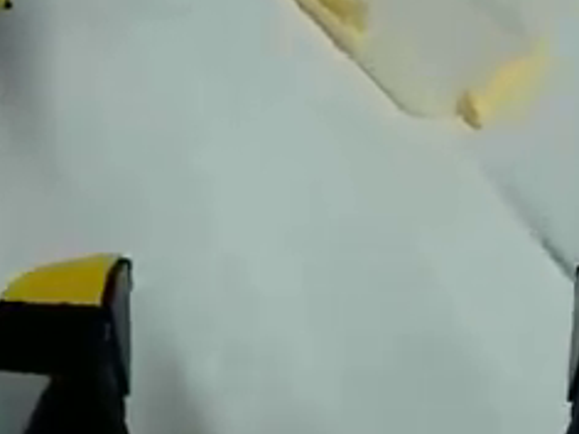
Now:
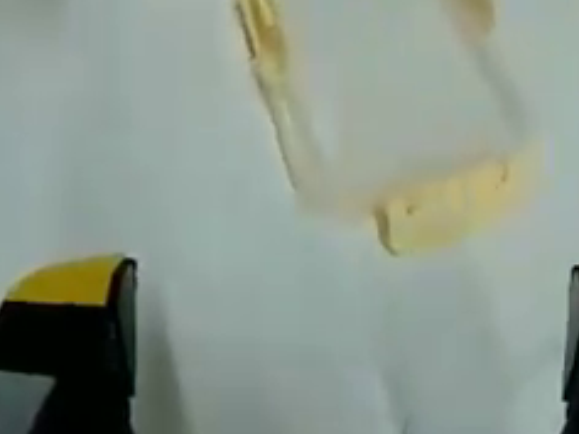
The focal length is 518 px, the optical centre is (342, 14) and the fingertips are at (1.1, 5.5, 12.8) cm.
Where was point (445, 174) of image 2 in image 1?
[493, 76]
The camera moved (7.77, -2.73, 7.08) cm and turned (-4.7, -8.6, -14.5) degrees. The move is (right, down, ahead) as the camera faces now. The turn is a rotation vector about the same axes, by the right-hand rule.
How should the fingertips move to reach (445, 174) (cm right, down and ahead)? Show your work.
In image 1: (493, 76)
Lens distortion: small
Corrected for the turn = (493, 76) rotated by (4.7, 8.6, 14.5) degrees = (563, 83)
Shift in x = 563 - 445 = 118 px
Pixels from centre = 563 - 342 = 221 px
Depth = (focal length · move right - pixels from centre · move ahead) / shift = (518 · 7.77 - 221 · 7.08) / 118 = (4024.86 - 1564.68) / 118 = 2460.18 / 118 = 20.8 cm
Right of the camera ≈ 4.3 cm
Down from the camera ≈ 6.7 cm
Offset = (right, down, depth) - fingertips = (4.3, 6.7, 20.8) - (1.1, 5.5, 12.8) = (3.2, 1.2, 8.0) cm
Is that point where the fingertips would close? no
